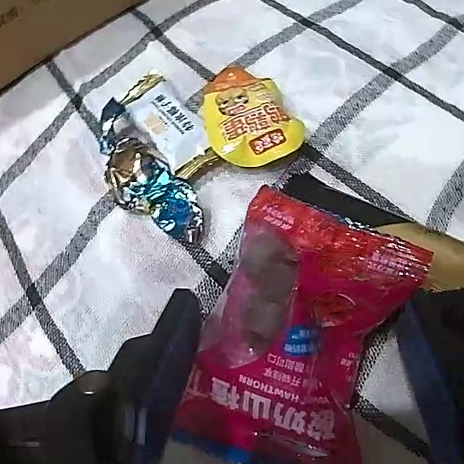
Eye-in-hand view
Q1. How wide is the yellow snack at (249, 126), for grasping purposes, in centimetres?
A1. In reality, the yellow snack at (249, 126) is 3.2 centimetres wide.

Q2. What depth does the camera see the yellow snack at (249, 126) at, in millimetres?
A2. From the lens, the yellow snack at (249, 126) is about 153 millimetres away.

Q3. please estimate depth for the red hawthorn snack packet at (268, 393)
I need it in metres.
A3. The distance from the camera to the red hawthorn snack packet at (268, 393) is 0.104 metres.

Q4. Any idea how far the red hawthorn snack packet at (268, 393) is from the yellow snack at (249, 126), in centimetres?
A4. A string stretched from the red hawthorn snack packet at (268, 393) to the yellow snack at (249, 126) would measure 8.9 centimetres.

